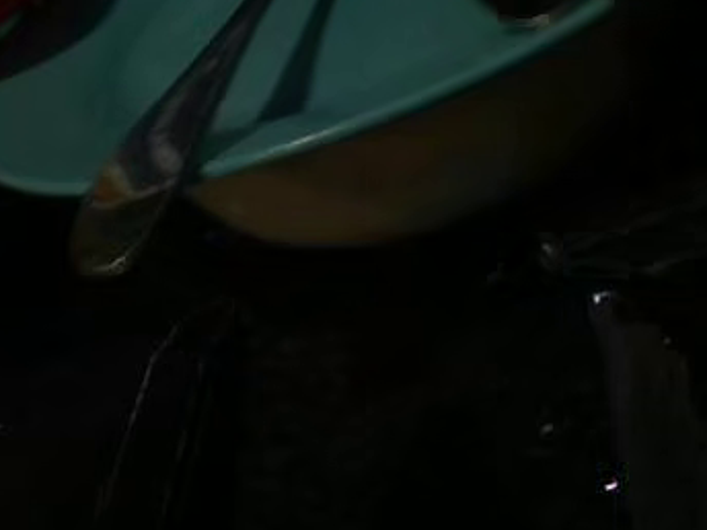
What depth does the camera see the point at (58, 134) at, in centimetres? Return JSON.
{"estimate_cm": 19.0}

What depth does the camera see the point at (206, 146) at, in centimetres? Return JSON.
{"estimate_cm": 14.1}

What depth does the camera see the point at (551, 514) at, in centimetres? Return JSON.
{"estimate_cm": 13.0}

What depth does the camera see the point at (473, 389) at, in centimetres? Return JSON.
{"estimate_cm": 15.5}

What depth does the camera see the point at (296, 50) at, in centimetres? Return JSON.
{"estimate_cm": 19.7}

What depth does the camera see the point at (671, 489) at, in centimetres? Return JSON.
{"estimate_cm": 8.2}

